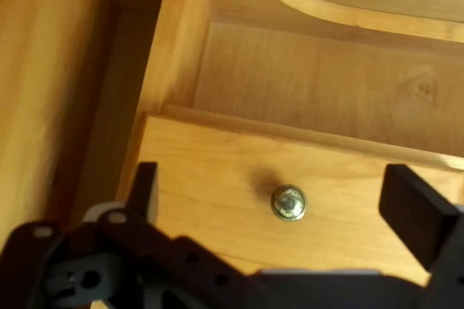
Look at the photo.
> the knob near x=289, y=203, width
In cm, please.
Approx. 2.0 centimeters.
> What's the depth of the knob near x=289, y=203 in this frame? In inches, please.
Approx. 9.4 inches.
